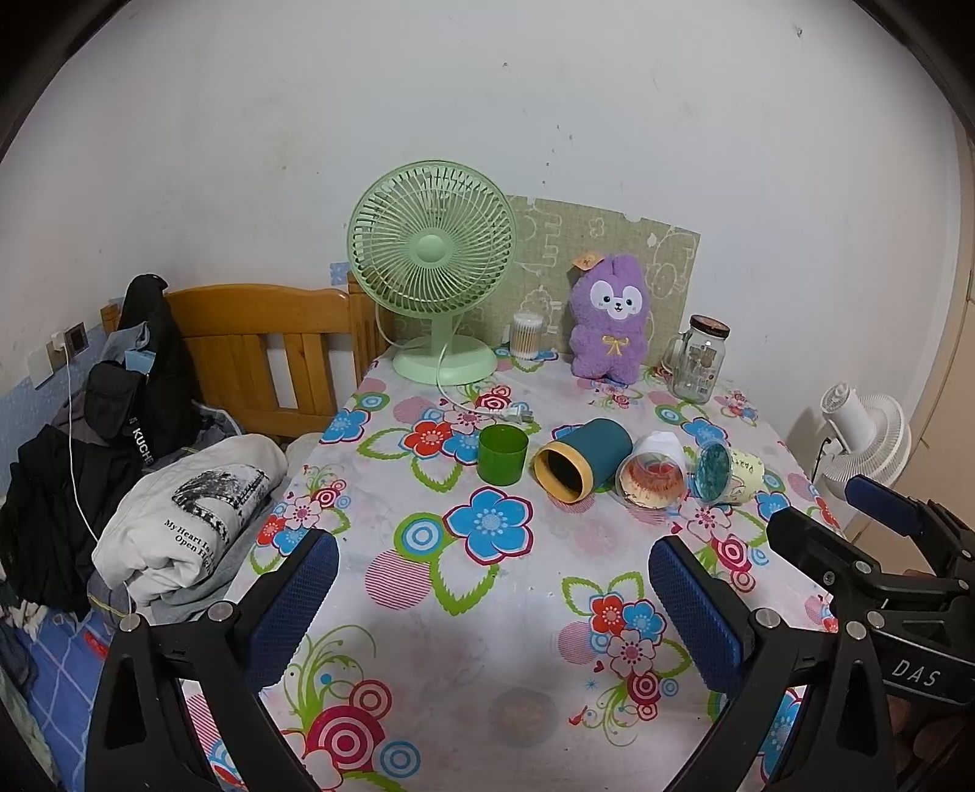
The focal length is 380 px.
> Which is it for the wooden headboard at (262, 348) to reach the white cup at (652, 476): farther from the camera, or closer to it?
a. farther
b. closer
b
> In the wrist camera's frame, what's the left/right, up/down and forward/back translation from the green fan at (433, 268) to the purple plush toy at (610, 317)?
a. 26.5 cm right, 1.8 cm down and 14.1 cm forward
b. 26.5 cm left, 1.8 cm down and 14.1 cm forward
a
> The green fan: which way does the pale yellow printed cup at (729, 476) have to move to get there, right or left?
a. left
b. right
a
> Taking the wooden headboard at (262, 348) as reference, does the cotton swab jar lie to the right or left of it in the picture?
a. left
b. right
b
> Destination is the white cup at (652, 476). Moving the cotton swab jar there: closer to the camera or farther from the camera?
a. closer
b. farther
a
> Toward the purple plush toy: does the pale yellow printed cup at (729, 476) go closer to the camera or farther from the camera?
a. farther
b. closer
a
